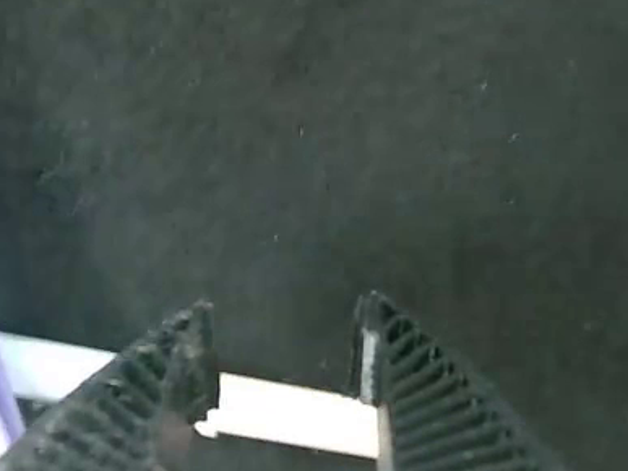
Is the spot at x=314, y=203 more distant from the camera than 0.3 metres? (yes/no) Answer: no
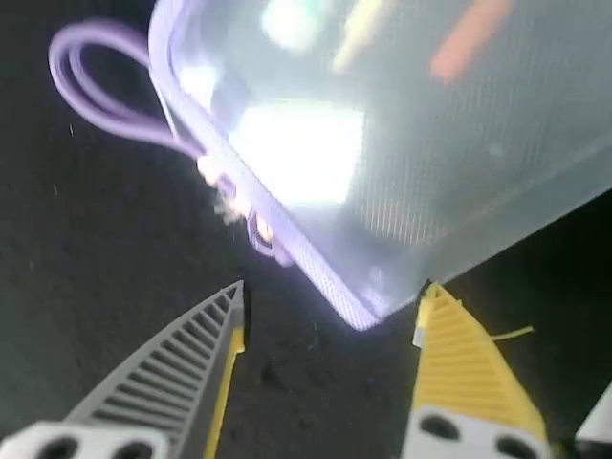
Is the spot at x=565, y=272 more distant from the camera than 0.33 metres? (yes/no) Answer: no
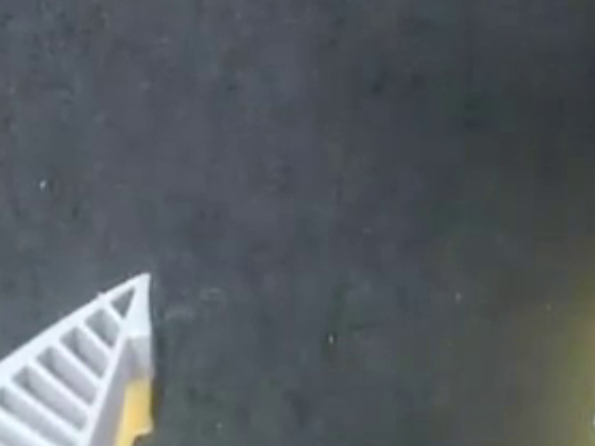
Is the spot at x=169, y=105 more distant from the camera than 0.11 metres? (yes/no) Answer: yes
